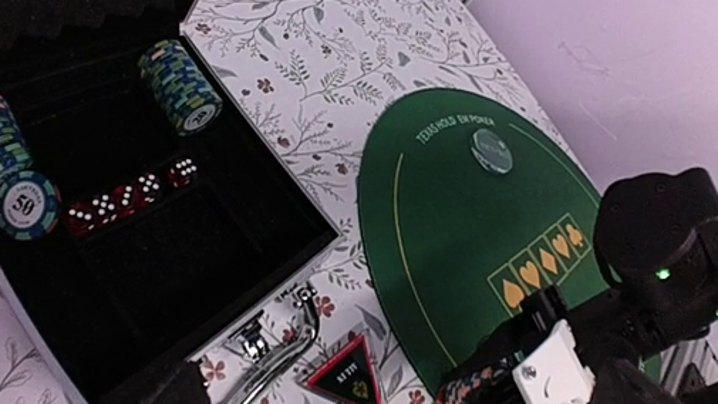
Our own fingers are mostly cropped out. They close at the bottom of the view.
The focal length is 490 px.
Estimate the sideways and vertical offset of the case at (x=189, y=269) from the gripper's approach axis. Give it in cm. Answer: 12.6 cm left, 9.4 cm down.
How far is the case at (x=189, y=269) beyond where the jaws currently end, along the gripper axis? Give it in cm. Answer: 14.7 cm.
